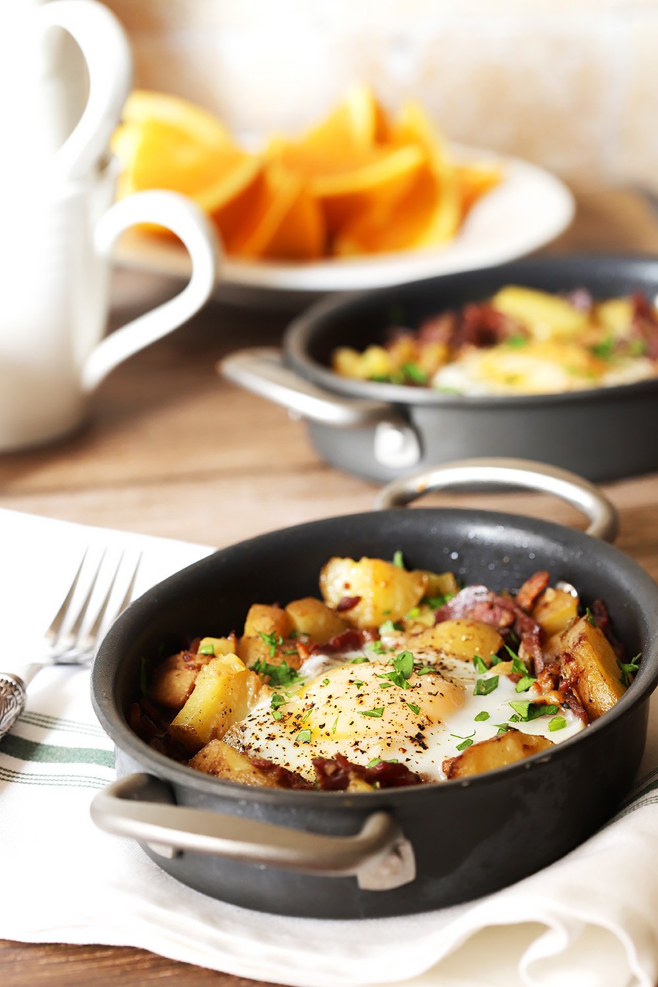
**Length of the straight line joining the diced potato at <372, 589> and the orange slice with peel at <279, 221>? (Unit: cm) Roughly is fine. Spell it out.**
Thirty-two centimetres.

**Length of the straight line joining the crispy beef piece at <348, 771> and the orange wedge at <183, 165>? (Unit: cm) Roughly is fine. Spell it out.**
Forty-five centimetres.

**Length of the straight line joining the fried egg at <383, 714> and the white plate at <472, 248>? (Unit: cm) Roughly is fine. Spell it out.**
Forty centimetres.

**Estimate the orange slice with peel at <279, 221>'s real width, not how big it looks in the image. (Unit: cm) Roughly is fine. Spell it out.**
Four centimetres.

